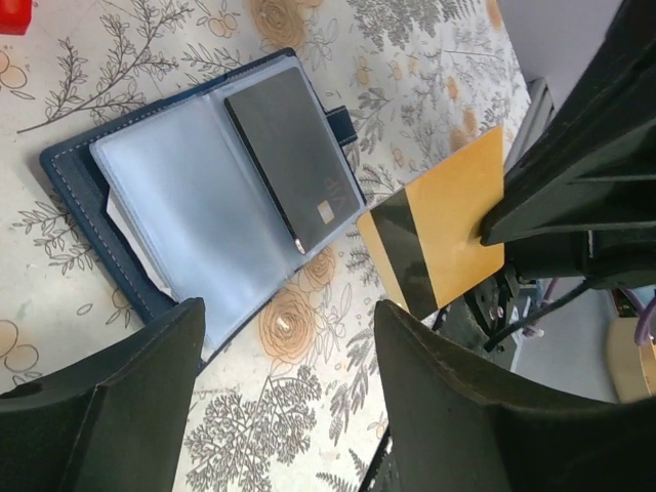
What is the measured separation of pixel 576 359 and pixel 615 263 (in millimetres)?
287

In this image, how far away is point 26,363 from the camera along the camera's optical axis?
13.9cm

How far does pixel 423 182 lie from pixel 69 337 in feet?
0.438

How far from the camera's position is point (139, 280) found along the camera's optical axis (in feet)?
0.535

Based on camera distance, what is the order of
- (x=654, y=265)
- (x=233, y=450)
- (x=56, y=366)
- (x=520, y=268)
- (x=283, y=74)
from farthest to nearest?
(x=520, y=268) → (x=654, y=265) → (x=283, y=74) → (x=233, y=450) → (x=56, y=366)

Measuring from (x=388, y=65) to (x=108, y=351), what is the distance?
0.304 meters

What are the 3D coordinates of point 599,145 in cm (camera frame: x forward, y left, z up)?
(15.5, -9.1, 3.4)

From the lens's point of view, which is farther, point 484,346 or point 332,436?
point 484,346

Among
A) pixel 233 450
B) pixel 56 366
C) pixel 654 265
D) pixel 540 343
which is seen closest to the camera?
pixel 56 366

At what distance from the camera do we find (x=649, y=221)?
18.3cm

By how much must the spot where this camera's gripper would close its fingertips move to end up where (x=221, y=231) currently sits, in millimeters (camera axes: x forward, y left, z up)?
(43, 34, 27)

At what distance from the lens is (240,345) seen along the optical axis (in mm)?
205

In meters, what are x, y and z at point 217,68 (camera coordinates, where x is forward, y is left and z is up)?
(0.214, 0.055, 0.088)

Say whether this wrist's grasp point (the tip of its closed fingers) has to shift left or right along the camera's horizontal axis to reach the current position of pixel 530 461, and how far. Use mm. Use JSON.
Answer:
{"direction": "right", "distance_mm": 38}

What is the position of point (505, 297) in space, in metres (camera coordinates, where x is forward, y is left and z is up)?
(0.416, -0.162, -0.048)

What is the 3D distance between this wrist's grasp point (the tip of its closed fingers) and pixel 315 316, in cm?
9.8

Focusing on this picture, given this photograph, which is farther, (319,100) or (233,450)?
(319,100)

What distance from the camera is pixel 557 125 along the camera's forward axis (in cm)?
16.4

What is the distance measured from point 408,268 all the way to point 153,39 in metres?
0.148

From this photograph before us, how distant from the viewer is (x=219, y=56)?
21.6 cm

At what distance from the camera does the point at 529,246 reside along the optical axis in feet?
1.343

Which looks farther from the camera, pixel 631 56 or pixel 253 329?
pixel 253 329

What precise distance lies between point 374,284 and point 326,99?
0.395 ft

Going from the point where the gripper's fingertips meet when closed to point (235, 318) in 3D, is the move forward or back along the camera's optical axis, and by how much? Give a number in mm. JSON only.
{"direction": "forward", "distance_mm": 43}

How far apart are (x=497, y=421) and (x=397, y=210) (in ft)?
0.278

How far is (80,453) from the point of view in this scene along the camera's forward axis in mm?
61

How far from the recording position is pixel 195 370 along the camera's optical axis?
5.25 inches
